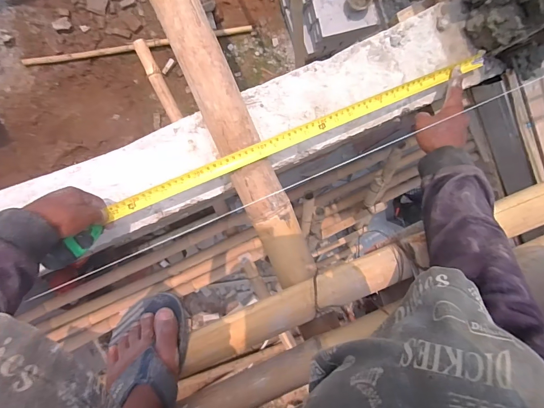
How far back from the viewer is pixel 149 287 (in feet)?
6.645

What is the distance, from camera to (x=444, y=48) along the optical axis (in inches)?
23.05

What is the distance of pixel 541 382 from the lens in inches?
6.52

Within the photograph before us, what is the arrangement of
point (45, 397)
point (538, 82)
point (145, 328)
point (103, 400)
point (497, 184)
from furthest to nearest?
point (497, 184) > point (538, 82) > point (145, 328) > point (103, 400) > point (45, 397)

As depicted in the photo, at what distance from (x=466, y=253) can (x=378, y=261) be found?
0.483 ft

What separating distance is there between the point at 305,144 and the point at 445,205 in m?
0.237

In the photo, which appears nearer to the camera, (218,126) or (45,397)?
(45,397)

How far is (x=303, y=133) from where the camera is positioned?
1.689 feet

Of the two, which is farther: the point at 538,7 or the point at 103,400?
the point at 538,7

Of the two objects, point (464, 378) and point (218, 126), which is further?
point (218, 126)

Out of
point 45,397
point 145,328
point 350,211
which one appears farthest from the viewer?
point 350,211

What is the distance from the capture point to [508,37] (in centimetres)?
52.9

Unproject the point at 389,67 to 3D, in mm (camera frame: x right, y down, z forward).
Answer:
(199, -231, 580)

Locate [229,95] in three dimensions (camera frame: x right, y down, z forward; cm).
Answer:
(-6.1, -15.6, 49.3)

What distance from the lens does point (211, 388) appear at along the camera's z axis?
0.504m

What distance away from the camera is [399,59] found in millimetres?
579

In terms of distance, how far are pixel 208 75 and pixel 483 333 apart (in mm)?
438

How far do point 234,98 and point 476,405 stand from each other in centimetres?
44.6

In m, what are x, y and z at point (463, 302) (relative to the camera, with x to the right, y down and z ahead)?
(0.111, 0.057, 0.199)

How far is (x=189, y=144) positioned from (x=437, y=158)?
1.219 feet

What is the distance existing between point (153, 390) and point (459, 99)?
1.927 ft

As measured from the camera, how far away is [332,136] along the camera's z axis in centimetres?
57.5

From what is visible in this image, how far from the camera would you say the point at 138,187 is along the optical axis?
1.822ft
